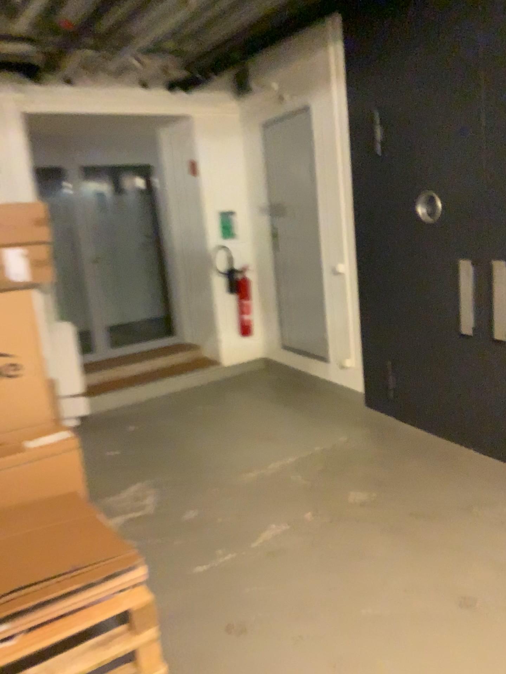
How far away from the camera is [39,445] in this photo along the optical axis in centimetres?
250

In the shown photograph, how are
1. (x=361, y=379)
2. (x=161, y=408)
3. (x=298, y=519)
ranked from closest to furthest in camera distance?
(x=298, y=519)
(x=361, y=379)
(x=161, y=408)

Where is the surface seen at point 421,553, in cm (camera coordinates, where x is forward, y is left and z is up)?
(260, -78, -103)

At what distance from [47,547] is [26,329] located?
1.16m

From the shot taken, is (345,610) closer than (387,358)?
Yes

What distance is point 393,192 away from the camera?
3938mm

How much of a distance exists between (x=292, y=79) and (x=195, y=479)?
3.33 m

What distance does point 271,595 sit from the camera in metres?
2.39

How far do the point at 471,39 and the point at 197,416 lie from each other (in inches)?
130

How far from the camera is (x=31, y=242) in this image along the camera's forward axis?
318 cm

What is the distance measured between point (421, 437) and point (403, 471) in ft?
1.89

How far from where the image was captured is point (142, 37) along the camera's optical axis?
150 inches

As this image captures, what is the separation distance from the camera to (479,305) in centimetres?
337

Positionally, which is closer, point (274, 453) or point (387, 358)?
point (274, 453)

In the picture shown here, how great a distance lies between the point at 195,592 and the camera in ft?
8.03

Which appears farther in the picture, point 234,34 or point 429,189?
point 234,34

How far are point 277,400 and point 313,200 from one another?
1.76 m

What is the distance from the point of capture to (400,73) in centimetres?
367

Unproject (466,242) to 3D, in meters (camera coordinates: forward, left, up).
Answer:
(3.39, -1.29, 0.53)

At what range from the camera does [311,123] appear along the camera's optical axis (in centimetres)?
470

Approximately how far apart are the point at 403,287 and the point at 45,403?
2.55 meters

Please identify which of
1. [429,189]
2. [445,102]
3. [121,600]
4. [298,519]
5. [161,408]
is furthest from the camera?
[161,408]

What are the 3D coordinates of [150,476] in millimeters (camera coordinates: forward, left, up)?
(3652, 658, -953)
